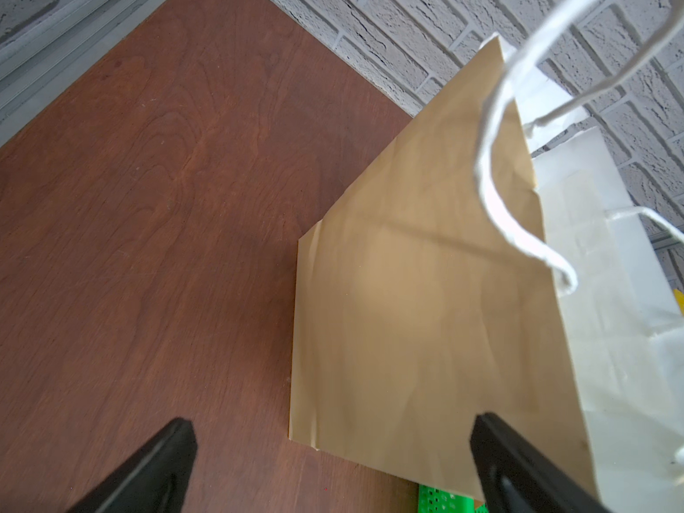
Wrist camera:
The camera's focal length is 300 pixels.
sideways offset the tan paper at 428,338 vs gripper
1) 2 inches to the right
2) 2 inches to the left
1

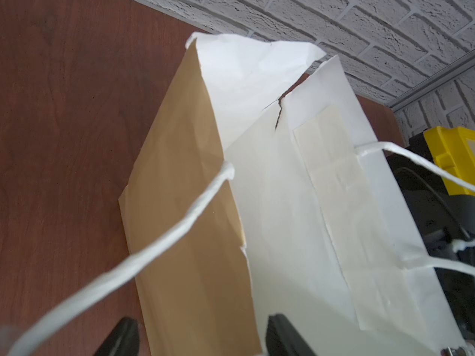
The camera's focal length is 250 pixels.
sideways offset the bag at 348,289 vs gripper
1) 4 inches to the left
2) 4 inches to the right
2

